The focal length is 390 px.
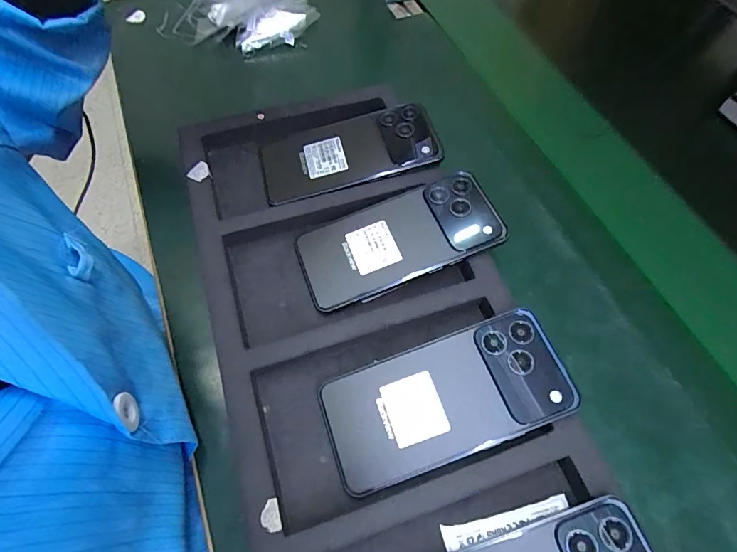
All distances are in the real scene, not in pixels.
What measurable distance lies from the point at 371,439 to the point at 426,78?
0.425 metres

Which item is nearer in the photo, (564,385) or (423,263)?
(564,385)

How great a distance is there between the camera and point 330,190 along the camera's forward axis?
350 mm

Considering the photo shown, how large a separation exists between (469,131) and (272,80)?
0.243m

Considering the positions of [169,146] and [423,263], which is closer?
[423,263]

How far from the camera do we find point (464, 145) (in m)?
0.422

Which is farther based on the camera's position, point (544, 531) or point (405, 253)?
point (405, 253)

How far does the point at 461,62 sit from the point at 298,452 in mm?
477

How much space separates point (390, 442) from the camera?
0.259 meters

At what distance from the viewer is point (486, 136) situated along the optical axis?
0.424 metres

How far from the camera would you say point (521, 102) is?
1.447 feet

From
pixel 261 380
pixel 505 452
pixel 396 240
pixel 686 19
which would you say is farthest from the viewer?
pixel 686 19

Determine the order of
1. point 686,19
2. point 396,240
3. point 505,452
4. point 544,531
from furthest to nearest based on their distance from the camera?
1. point 686,19
2. point 396,240
3. point 505,452
4. point 544,531

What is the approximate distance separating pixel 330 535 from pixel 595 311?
0.263 m

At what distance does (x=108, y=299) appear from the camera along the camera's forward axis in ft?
0.772

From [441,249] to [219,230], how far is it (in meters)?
0.180

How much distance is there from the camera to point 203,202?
0.340 metres

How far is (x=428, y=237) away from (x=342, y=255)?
0.071m

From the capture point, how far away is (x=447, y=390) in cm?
26.7

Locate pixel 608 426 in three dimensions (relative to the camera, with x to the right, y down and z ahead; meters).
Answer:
(0.175, 0.110, 0.288)

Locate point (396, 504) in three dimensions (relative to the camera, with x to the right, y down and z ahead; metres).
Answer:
(0.017, 0.136, 0.234)

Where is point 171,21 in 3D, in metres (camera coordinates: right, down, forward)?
(-0.244, -0.316, 0.490)

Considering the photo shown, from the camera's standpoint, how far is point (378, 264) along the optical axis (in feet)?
1.036
